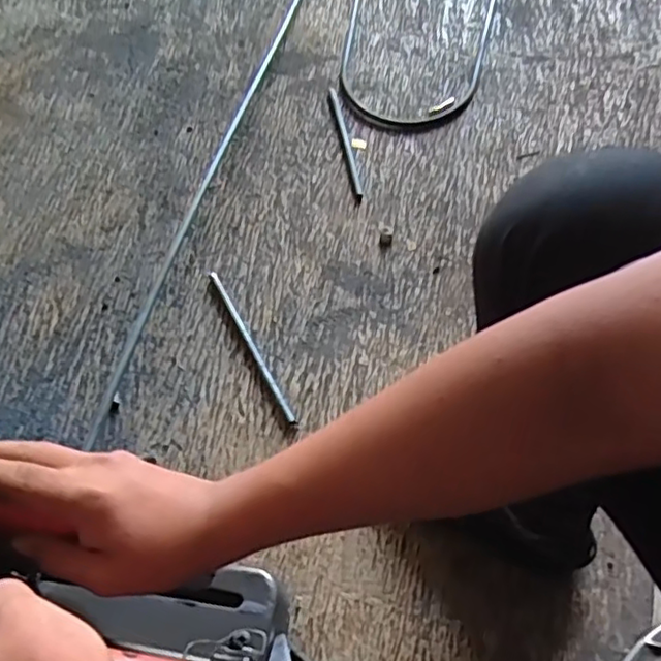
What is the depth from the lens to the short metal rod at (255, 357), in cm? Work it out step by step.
Edges: (210, 271), (294, 426)
Physical size parallel to the image plane ~ 22.8 cm
Apparent size = sqrt((294 - 210)**2 + (426 - 271)**2) = 176 px
Focal length ~ 640 px
Depth = focal length * physical size / apparent size = 640 * 22.8 / 176 = 82.9 cm
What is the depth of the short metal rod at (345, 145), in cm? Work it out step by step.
Edges: (330, 87), (361, 202)
Physical size parallel to the image plane ~ 18.7 cm
Apparent size = sqrt((361 - 330)**2 + (202 - 87)**2) = 119 px
Depth = focal length * physical size / apparent size = 640 * 18.7 / 119 = 100.6 cm
